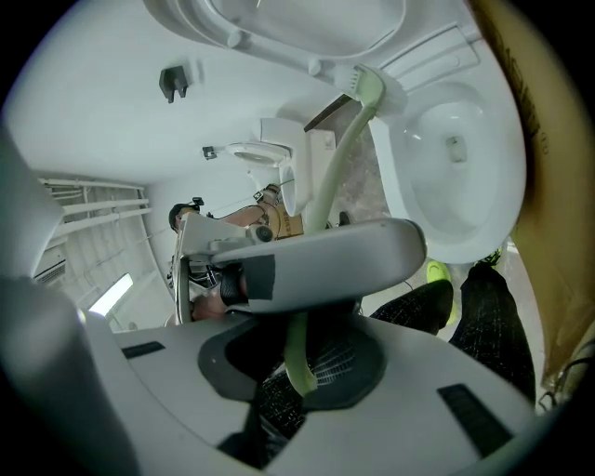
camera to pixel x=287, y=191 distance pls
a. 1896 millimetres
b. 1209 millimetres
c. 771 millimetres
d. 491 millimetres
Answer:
b. 1209 millimetres
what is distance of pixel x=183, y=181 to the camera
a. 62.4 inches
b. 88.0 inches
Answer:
b. 88.0 inches
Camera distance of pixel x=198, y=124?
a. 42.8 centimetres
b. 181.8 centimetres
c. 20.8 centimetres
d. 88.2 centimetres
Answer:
d. 88.2 centimetres
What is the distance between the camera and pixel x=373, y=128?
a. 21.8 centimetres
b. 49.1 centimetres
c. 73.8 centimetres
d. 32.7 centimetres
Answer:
d. 32.7 centimetres
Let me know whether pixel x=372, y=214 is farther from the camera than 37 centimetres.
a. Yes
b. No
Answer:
a. Yes
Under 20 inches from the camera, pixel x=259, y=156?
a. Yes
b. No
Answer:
b. No
